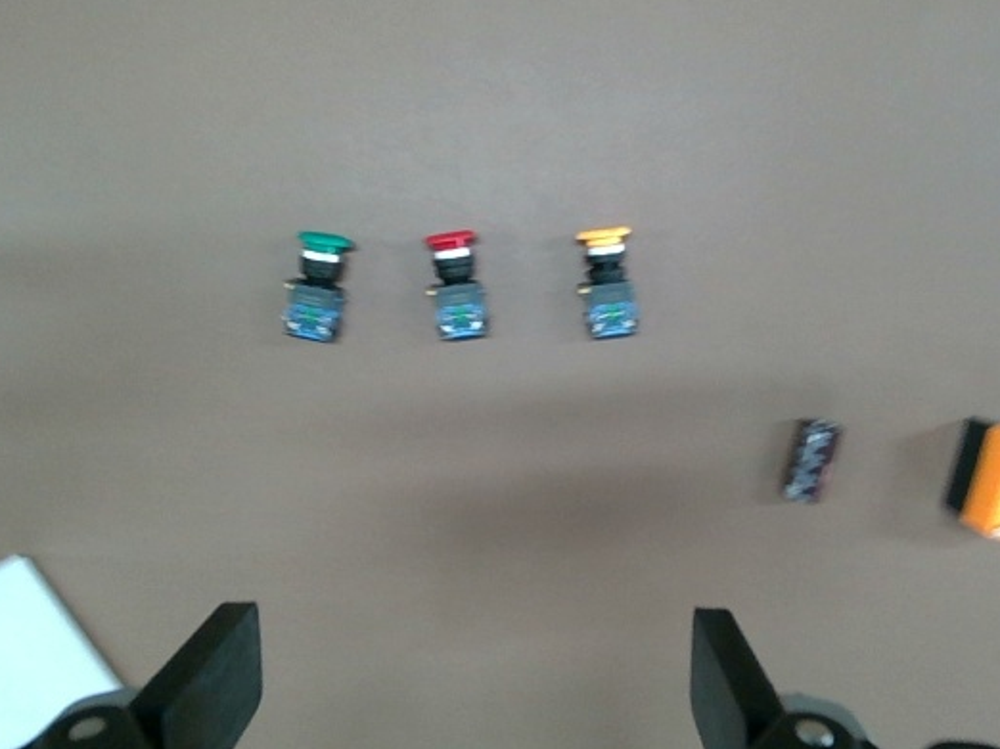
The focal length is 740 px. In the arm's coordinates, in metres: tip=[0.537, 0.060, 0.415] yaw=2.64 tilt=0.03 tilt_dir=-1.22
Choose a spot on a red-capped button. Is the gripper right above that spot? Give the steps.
Red-capped button: at (460, 238)
Spot straight below the gripper: (523, 380)
Offset right in the image ≈ -0.043 m
Offset up in the image ≈ 0.109 m
Image right, in the arm's axes = (cos(yaw), sin(yaw)) = (cos(2.64), sin(2.64)) = (-0.877, 0.481)
Image up, in the arm's axes = (-sin(yaw), cos(yaw)) = (-0.481, -0.877)
Move = offset right * image right + offset up * image up = -0.043 * (-0.877, 0.481) + 0.109 * (-0.481, -0.877) = (-0.015, -0.116) m
Goal = tip + move = (0.537, 0.060) + (-0.015, -0.116) = (0.522, -0.056) m
Length of the move = sqrt((-0.015)^2 + (-0.116)^2) = 0.117 m
Lined up (within 0.02 m)? 0.117 >= 0.02, so no
